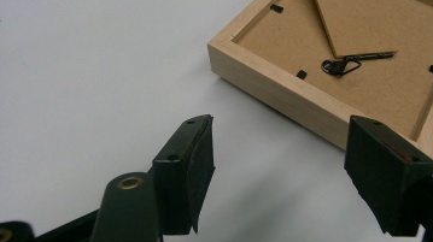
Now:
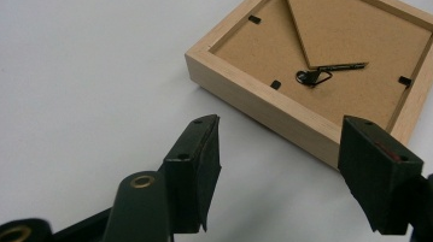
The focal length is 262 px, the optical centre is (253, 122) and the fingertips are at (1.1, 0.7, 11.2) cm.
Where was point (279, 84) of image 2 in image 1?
[305, 74]
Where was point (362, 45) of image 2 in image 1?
[389, 33]
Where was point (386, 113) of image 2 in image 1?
[418, 104]
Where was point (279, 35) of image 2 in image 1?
[303, 24]
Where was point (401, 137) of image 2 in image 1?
out of view
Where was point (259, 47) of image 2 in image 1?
[283, 36]
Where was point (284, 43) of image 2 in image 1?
[308, 33]
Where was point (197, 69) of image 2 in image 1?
[219, 59]
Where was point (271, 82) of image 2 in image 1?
[297, 72]
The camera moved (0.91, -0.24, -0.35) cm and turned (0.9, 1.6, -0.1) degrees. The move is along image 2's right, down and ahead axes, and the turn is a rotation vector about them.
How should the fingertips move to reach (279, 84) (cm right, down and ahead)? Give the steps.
Match in image 1: (305, 74)
Lens distortion: small
With the camera's turn undone = (305, 74) rotated by (-0.9, -1.6, 0.1) degrees = (297, 79)
Parallax in x = 297 - 279 = 18 px
Pixels from centre = 297 - 253 = 44 px
Depth = (focal length * move right - pixels from centre * move ahead) / parallax = (262 * 0.91 - 44 * (-0.35)) / 18 = (238.42 - (-15.4)) / 18 = 253.82 / 18 = 14.1 cm
Right of the camera = (x - centre x) * depth / focal length = (279 - 253) * 14.1 / 262 = 1.4 cm
Down from the camera = (y - centre y) * depth / focal length = (84 - 122) * 14.1 / 262 = -2.0 cm
From the fingertips = (right, down, depth) - fingertips = (1.4, -2.0, 14.1) - (1.1, 0.7, 11.2) = (0.3, -2.7, 2.9) cm
Would the fingertips close on that exact spot? no
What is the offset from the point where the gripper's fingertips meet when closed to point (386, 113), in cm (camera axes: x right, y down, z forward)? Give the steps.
Match in image 1: (418, 104)
Lens distortion: small
With the camera's turn undone = (418, 104) rotated by (-0.9, -1.6, 0.1) degrees = (408, 109)
Parallax in x = 408 - 386 = 22 px
Pixels from centre = 408 - 253 = 155 px
Depth = (focal length * move right - pixels from centre * move ahead) / parallax = (262 * 0.91 - 155 * (-0.35)) / 22 = (238.42 - (-54.25)) / 22 = 292.67 / 22 = 13.3 cm
Right of the camera = (x - centre x) * depth / focal length = (386 - 253) * 13.3 / 262 = 6.8 cm
Down from the camera = (y - centre y) * depth / focal length = (113 - 122) * 13.3 / 262 = -0.5 cm
From the fingertips = (right, down, depth) - fingertips = (6.8, -0.5, 13.3) - (1.1, 0.7, 11.2) = (5.7, -1.2, 2.1) cm
Would the fingertips close on that exact spot? no
